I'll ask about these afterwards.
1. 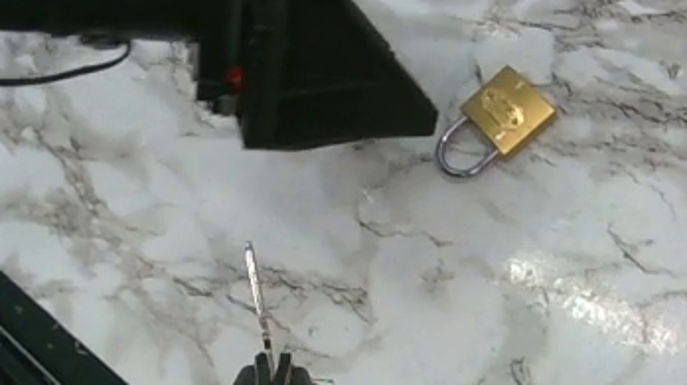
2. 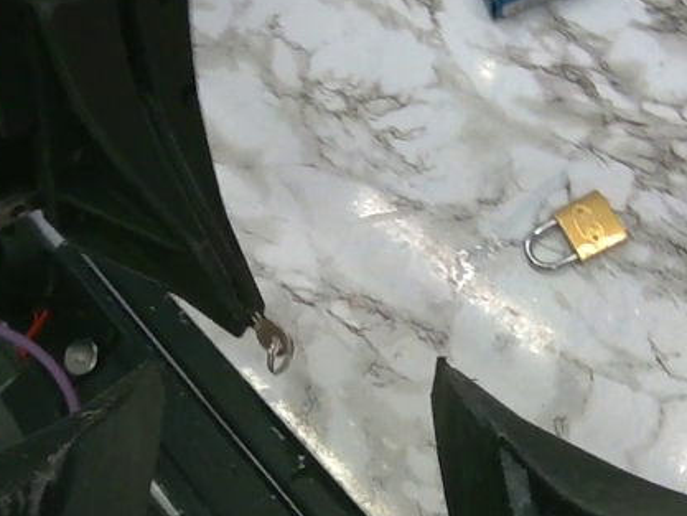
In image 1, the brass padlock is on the right.
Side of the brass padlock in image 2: right.
